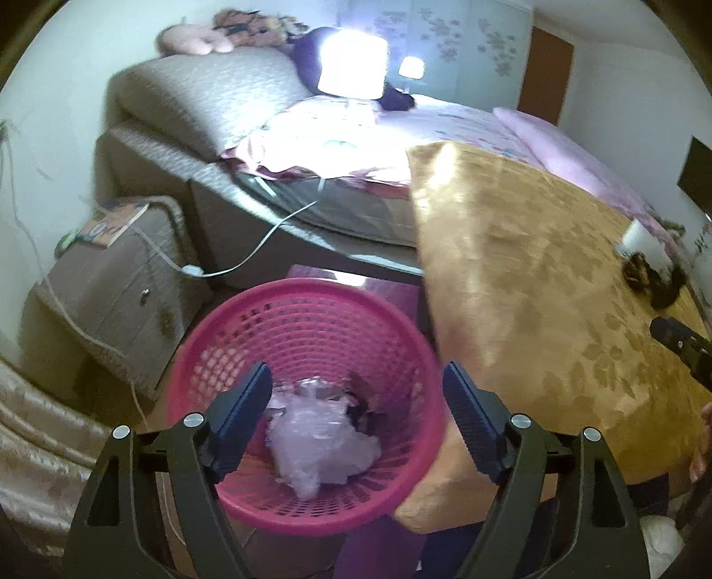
Which of these is closer to the viewer: the spot at (159, 416) or the spot at (204, 389)? Answer: the spot at (204, 389)
Which of these is closer to the viewer: the spot at (272, 314) or the spot at (126, 364)? Answer: the spot at (272, 314)
Which of these is closer to the viewer: the spot at (511, 305) or the spot at (394, 457)? Answer: the spot at (511, 305)
